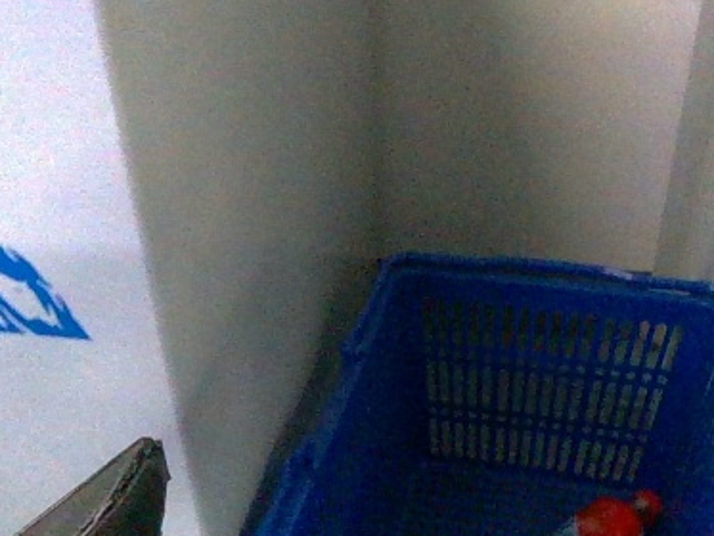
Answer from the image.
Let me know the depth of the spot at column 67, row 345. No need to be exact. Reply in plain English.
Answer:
Along the camera's viewing axis, the spot at column 67, row 345 is 35 cm out.
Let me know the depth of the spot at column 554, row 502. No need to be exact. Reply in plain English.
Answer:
Along the camera's viewing axis, the spot at column 554, row 502 is 75 cm out.
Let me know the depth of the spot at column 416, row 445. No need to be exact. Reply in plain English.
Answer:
Along the camera's viewing axis, the spot at column 416, row 445 is 78 cm out.
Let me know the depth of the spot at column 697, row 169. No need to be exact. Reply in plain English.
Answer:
Along the camera's viewing axis, the spot at column 697, row 169 is 70 cm out.
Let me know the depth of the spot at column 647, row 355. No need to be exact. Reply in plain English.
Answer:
Along the camera's viewing axis, the spot at column 647, row 355 is 68 cm out.
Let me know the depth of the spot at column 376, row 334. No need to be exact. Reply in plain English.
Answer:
Along the camera's viewing axis, the spot at column 376, row 334 is 62 cm out.
